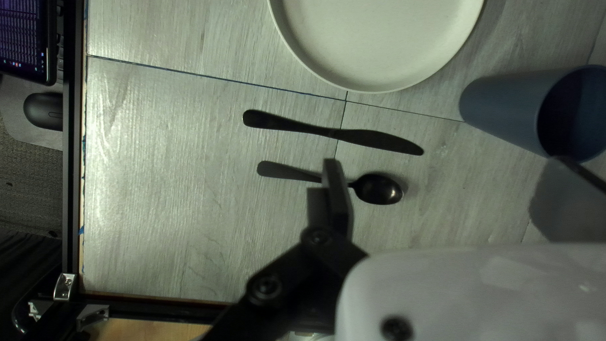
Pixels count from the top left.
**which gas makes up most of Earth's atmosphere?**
Nitrogen

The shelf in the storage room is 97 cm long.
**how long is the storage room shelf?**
The storage room shelf is 97 cm long.

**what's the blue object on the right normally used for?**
It's normally used for drinking from.

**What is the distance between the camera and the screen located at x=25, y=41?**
approx. 36.5 cm

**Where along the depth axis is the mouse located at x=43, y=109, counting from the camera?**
approx. 82.1 cm

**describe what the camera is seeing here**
A dark gripper is over a dark spoon on a light wood-look table, with a knife, a pale plate and a blue cup nearby.

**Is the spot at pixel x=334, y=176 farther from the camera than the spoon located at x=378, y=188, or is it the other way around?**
the spoon located at x=378, y=188

